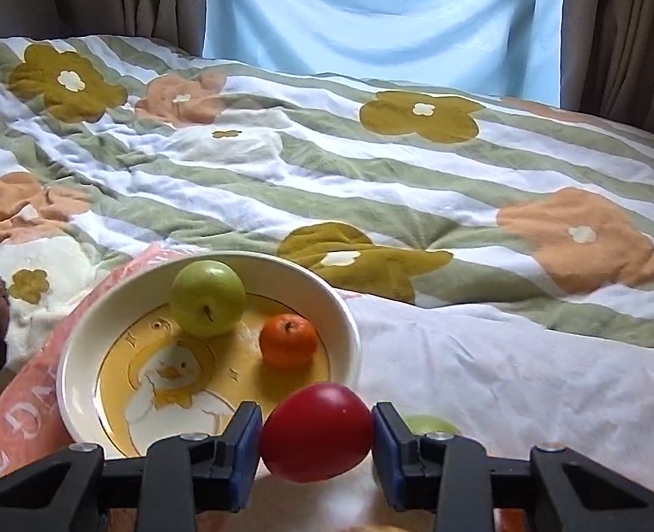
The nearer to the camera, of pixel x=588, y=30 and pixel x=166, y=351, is pixel x=166, y=351.
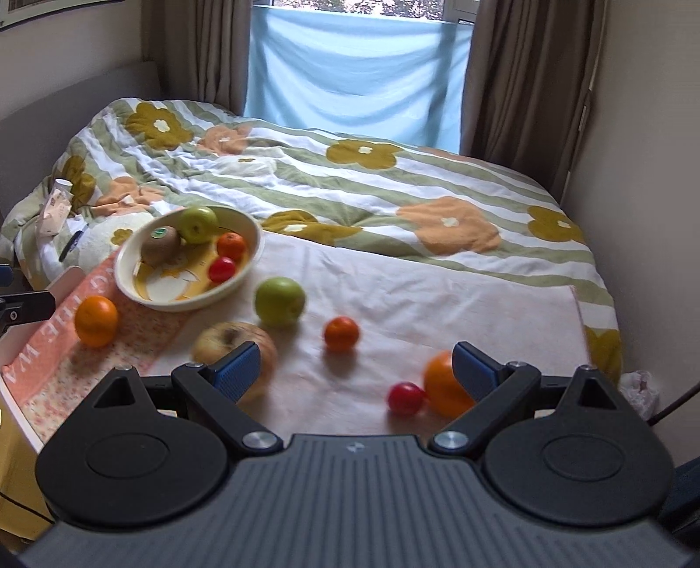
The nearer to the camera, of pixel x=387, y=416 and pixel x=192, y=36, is pixel x=387, y=416.
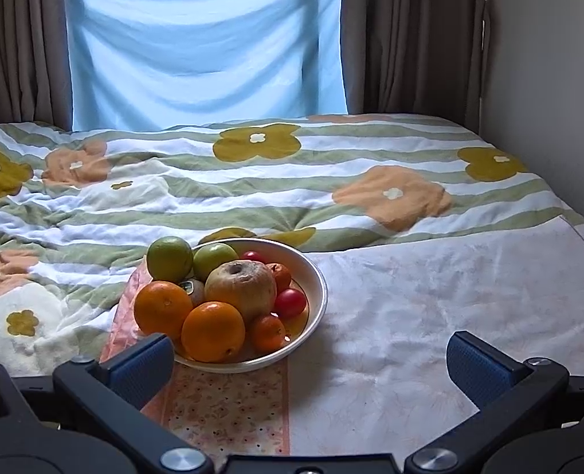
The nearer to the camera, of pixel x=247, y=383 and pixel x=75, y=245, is pixel x=247, y=383.
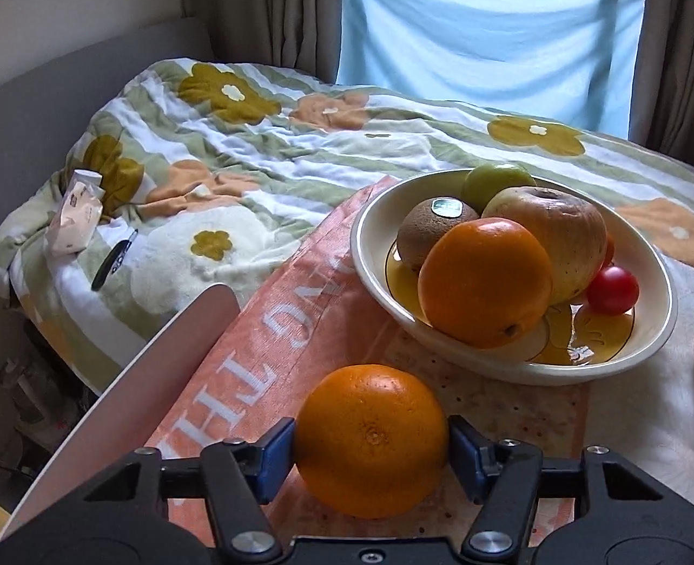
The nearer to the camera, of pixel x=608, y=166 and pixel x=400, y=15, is pixel x=608, y=166.
